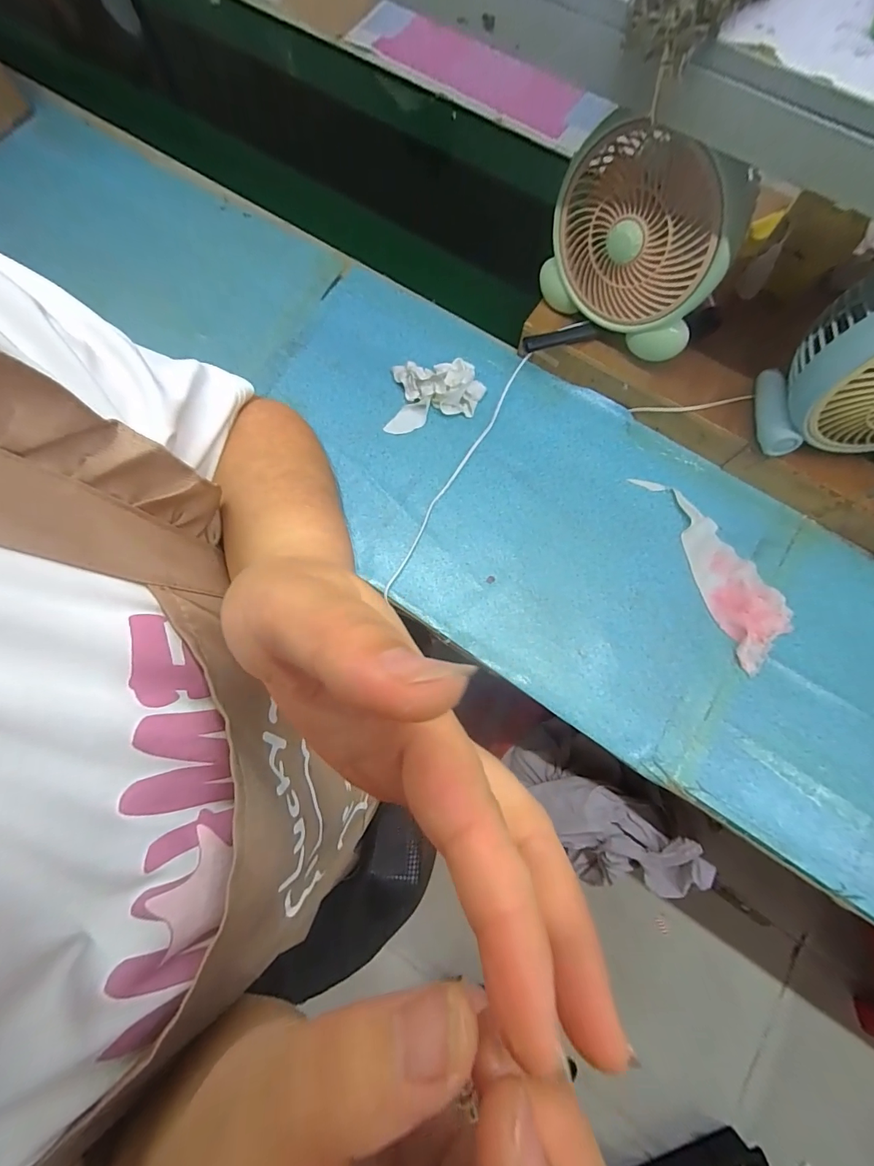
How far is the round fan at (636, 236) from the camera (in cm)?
51.2
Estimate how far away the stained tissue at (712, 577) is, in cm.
58.9
